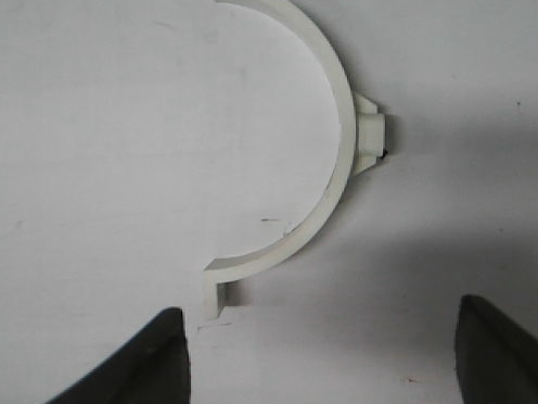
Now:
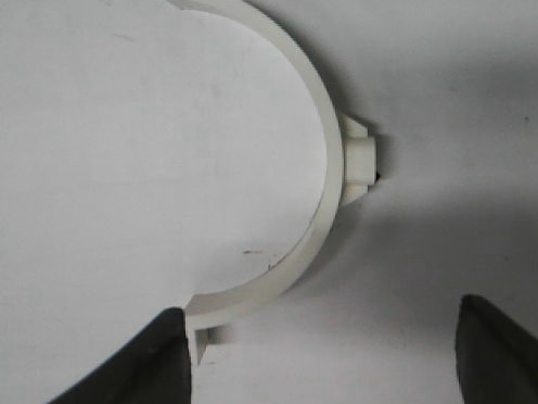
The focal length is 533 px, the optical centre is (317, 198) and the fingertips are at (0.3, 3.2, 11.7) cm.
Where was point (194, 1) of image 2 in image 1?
out of view
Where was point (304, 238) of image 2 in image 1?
[317, 207]
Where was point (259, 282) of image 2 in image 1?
[275, 247]
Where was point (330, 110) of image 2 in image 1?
[346, 91]
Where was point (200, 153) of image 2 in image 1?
[225, 130]
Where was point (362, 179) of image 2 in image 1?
[371, 150]
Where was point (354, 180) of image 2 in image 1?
[364, 151]
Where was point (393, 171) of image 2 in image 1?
[398, 148]
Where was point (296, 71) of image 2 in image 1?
[316, 57]
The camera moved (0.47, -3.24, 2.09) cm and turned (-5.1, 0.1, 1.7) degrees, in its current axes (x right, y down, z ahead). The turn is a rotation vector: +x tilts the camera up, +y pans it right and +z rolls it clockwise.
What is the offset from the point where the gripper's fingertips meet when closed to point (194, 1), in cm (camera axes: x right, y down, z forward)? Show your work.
In image 1: out of view, so can't triangulate
Depth ≈ 18.2 cm
Right of the camera = (x - centre x) · depth / focal length = (194 - 317) · 18.2 / 533 = -4.2 cm
Down from the camera = (y - centre y) · depth / focal length = (1 - 198) · 18.2 / 533 = -6.7 cm
Offset = (right, down, depth) - fingertips = (-4.2, -6.7, 18.2) - (0.3, 3.2, 11.7) = (-4.5, -9.9, 6.5) cm
Is that point where the fingertips would close? no
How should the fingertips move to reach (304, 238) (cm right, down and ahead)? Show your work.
In image 1: (317, 207)
Lens distortion: small
Corrected for the turn = (317, 207) rotated by (5.1, -0.1, -1.7) degrees = (316, 160)
Shift in y = 160 - 238 = -78 px
Pixels from centre = 160 - 198 = -38 px
Depth = (focal length · move down - pixels from centre · move ahead) / shift = (533 · (-3.24) - (-38) · 2.09) / (-78) = (-1726.92 - (-79.42)) / (-78) = -1647.5 / (-78) = 21.1 cm
Right of the camera = (x - centre x) · depth / focal length = (304 - 317) · 21.1 / 533 = -0.5 cm
Down from the camera = (y - centre y) · depth / focal length = (238 - 198) · 21.1 / 533 = 1.6 cm
Offset = (right, down, depth) - fingertips = (-0.5, 1.6, 21.1) - (0.3, 3.2, 11.7) = (-0.8, -1.6, 9.4) cm
Is that point where the fingertips would close? no
